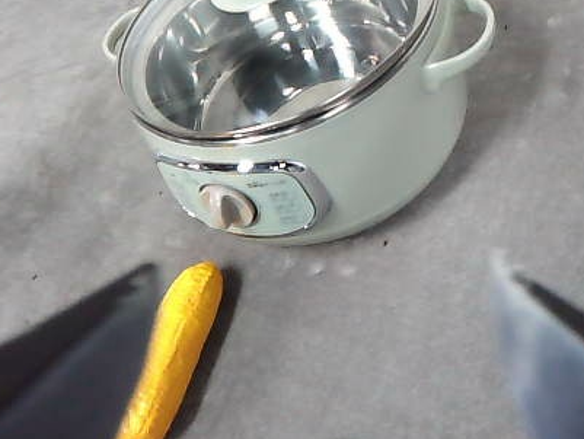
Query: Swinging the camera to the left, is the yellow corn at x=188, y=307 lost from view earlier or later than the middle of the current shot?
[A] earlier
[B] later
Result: B
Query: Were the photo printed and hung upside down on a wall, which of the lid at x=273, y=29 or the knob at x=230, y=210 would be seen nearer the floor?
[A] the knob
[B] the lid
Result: B
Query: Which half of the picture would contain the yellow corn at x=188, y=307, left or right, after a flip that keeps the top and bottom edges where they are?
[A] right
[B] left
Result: A
